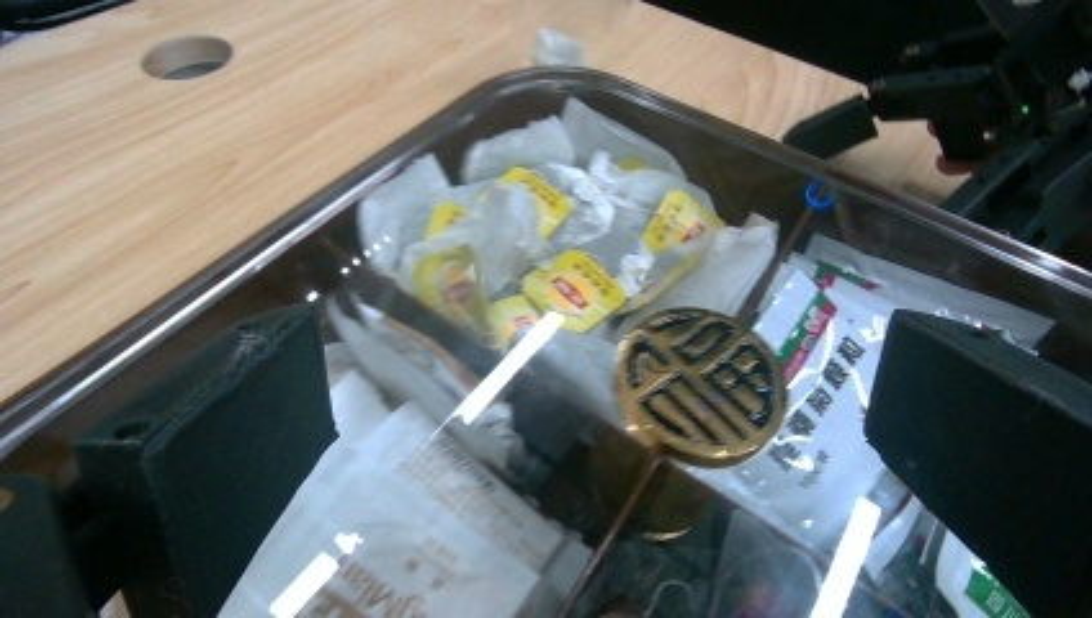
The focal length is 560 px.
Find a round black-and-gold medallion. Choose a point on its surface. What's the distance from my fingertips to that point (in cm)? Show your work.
Where the fingertips would meet: at (593, 346), depth ≈ 11.4 cm
Round black-and-gold medallion: at (699, 387), depth ≈ 10.5 cm
Ahead = object depth - fingertip depth = 10.5 - 11.4 = -0.9 cm
Right of the fingertips ≈ 1.9 cm
Down from the fingertips ≈ 0.7 cm
Distance = √(ahead² + right² + down²) = √((-0.9)² + 1.9² + 0.7²) = 2.2 cm
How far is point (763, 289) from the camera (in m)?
0.165
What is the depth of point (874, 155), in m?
0.304
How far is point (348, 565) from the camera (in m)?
0.132
